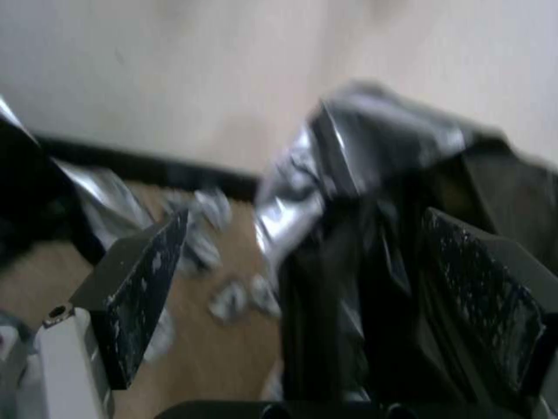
Query: Is it the spot at pixel column 249, row 355 or the spot at pixel column 142, row 391 that's closer to the camera?
Result: the spot at pixel column 142, row 391
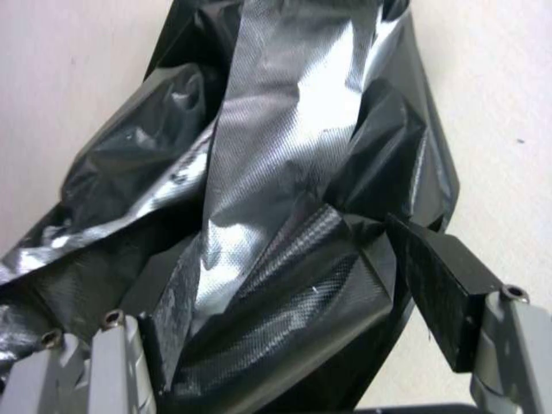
Query: Is it the spot at pixel column 479, row 74 or the spot at pixel column 64, row 35 that's closer to the camera?
Result: the spot at pixel column 479, row 74
